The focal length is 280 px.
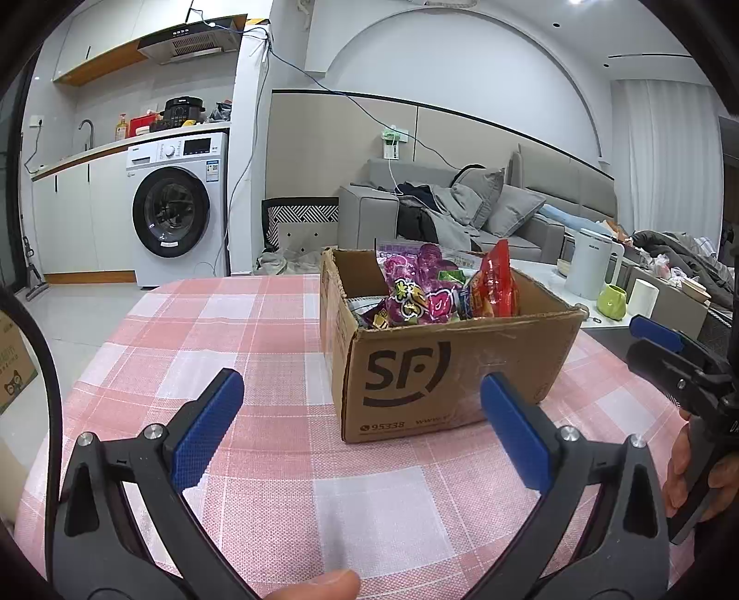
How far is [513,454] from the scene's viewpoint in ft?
0.260

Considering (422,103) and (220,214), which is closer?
(220,214)

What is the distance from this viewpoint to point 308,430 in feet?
0.879

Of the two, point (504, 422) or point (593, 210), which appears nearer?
point (504, 422)

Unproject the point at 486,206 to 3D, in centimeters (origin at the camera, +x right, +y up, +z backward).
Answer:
(103.3, 73.0, -217.9)

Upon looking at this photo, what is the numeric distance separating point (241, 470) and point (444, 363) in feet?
0.692

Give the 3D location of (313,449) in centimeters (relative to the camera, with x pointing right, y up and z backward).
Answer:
(-5.0, -15.4, -24.7)

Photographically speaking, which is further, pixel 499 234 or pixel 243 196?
pixel 499 234

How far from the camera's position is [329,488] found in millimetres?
209

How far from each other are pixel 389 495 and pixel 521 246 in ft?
7.391

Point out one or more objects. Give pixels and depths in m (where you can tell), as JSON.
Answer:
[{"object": "washing machine", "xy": [180, 208], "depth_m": 1.550}, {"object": "green cup", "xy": [612, 302]}, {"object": "grey sofa", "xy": [508, 217], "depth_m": 2.203}, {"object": "white kettle", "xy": [591, 267], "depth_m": 1.001}, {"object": "pink checked tablecloth", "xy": [259, 333], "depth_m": 0.425}, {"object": "open cardboard SF box", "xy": [429, 364], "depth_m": 0.214}]

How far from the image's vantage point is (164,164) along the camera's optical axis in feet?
4.477

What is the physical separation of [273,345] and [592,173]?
465.8 cm

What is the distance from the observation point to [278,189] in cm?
236.5

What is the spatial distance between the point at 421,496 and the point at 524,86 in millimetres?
3999

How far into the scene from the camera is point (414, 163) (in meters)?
2.425

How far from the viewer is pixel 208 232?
5.253ft

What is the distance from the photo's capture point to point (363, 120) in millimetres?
2269
